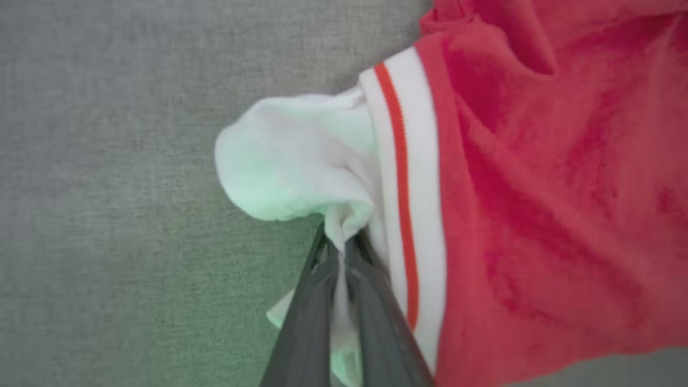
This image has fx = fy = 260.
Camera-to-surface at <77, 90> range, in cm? 11.8 centimetres
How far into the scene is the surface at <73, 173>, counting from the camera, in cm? 11.6 centimetres
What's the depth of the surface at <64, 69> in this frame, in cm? 11.9 centimetres
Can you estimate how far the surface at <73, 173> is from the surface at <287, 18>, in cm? 12.2 centimetres
